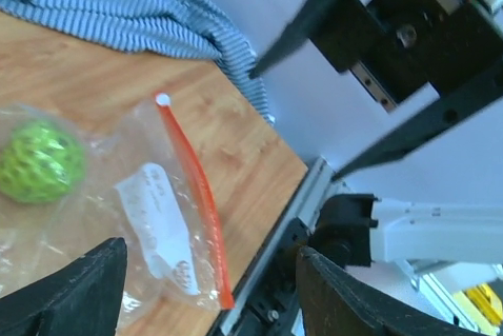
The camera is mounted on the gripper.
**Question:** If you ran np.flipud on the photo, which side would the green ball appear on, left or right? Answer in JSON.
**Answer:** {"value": "left"}

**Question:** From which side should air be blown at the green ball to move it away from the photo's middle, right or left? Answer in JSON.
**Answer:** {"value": "right"}

